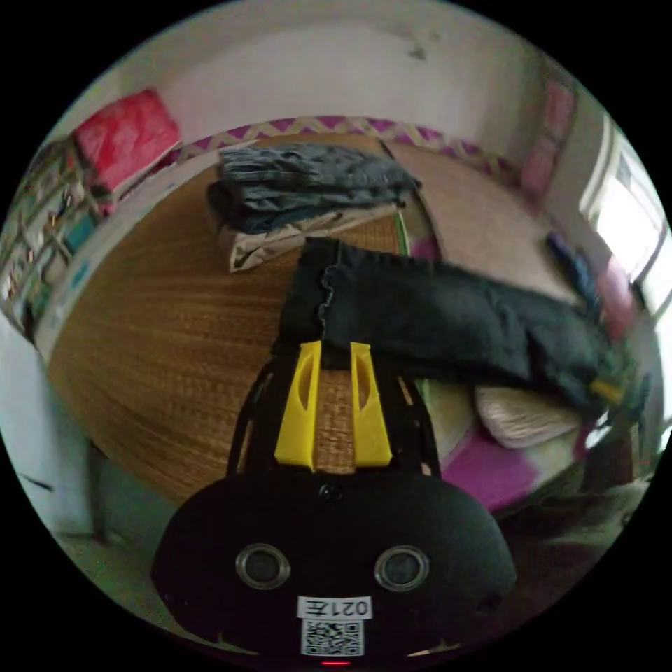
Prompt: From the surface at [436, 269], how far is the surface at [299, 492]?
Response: Around 16.8 inches.

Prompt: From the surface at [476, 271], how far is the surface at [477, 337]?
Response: Around 8.1 inches.

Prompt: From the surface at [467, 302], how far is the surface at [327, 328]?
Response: Around 11.1 inches.

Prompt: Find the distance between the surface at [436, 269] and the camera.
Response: Around 14.4 inches.

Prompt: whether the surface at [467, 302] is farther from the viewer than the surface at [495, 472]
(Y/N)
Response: Y.

